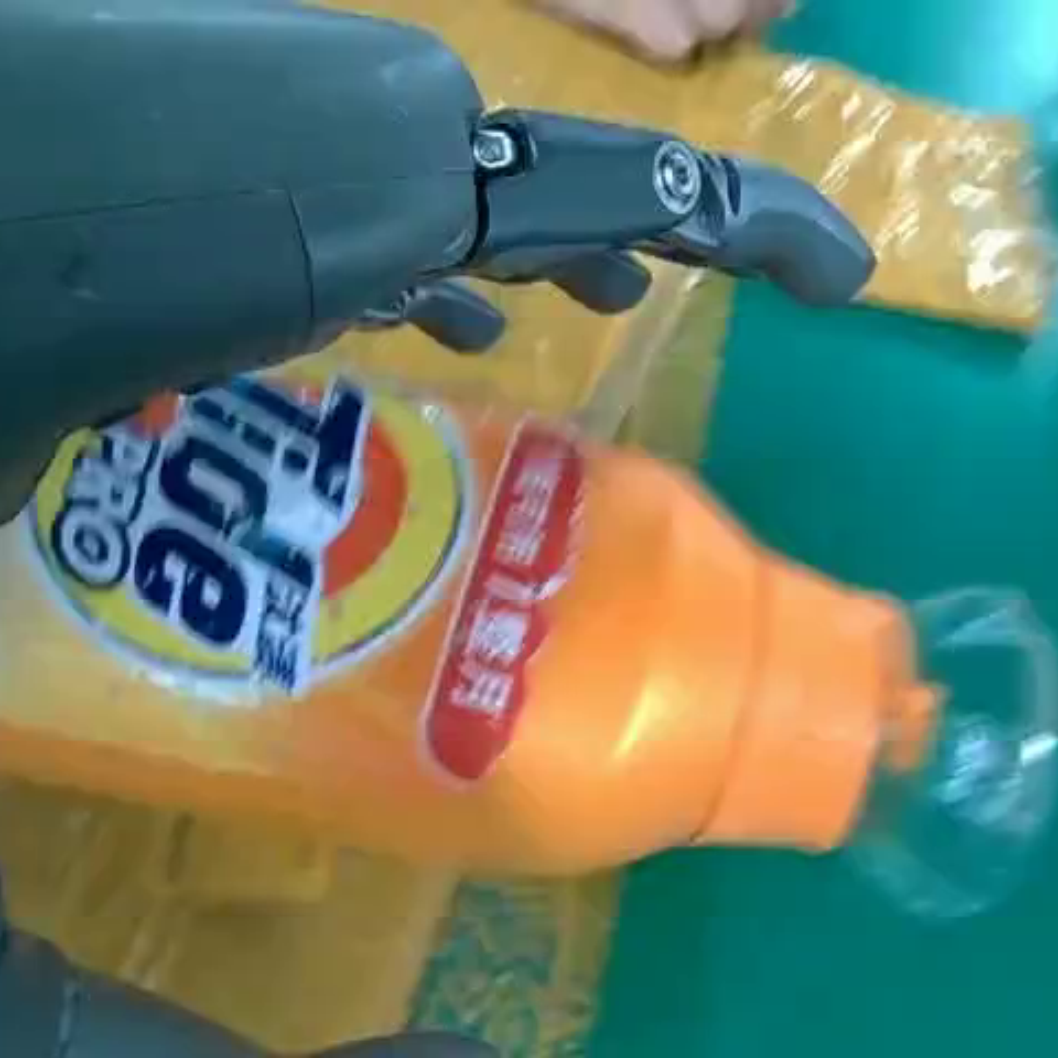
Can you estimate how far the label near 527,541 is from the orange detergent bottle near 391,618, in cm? 2.5 centimetres or so.
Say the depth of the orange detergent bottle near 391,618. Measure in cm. Looks like 15.2 centimetres.
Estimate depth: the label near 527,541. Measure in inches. The label near 527,541 sits about 6.2 inches away.
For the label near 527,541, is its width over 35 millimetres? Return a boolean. False
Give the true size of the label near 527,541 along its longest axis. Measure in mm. About 63 millimetres, I think.
